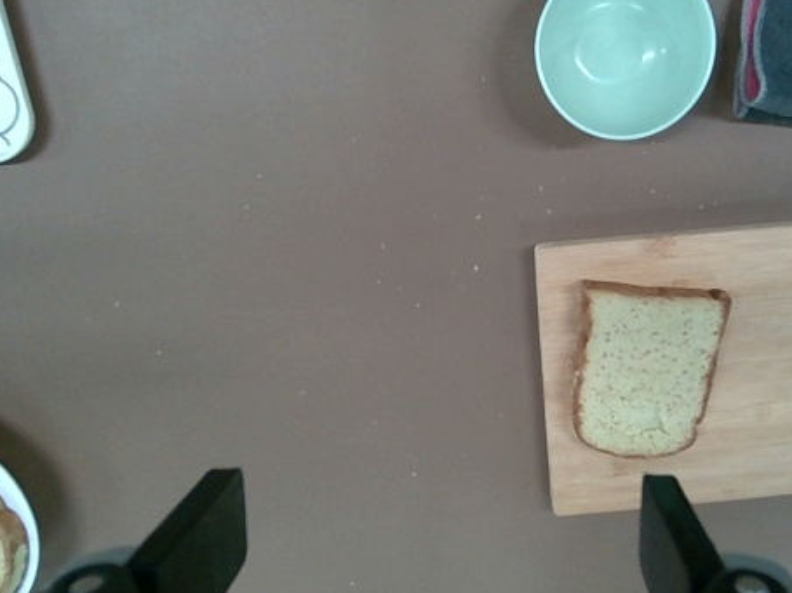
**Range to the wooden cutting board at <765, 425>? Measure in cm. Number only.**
55.8

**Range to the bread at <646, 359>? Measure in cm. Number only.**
51.9

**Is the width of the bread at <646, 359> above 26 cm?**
no

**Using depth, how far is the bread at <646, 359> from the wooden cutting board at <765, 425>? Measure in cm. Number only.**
13.1

